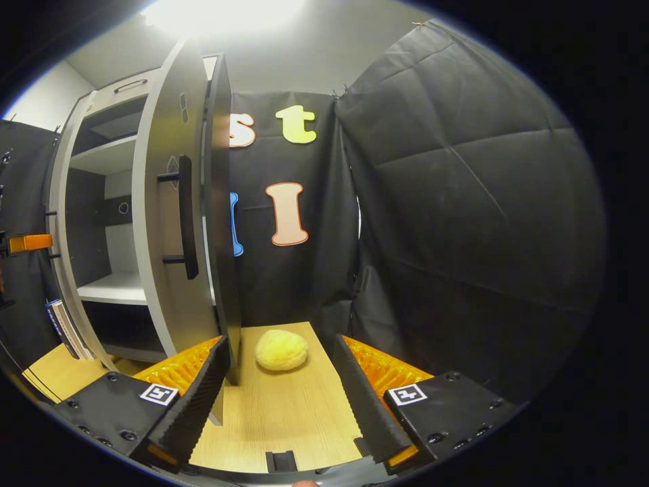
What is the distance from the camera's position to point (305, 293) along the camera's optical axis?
1.012ft

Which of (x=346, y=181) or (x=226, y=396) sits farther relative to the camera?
(x=346, y=181)

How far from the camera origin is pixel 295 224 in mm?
289

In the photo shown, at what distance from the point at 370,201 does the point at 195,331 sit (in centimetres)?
24.3

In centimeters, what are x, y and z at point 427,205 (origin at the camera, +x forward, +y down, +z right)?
(17.7, -3.8, 9.5)

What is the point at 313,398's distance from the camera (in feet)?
0.46

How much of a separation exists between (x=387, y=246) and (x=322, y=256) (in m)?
0.10

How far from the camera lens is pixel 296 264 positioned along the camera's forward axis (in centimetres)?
29.6

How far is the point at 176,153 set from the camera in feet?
0.21

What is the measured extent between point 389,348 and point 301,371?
14.0 centimetres

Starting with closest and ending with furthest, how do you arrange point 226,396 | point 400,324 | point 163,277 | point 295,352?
point 163,277 < point 226,396 < point 295,352 < point 400,324

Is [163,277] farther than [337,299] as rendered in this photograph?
No

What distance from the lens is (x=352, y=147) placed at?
26.9cm

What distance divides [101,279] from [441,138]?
1.096 ft

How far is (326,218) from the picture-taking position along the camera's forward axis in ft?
0.99

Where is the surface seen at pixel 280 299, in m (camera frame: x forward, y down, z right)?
(0.294, 0.092, -0.061)

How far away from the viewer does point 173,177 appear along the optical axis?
0.05 meters
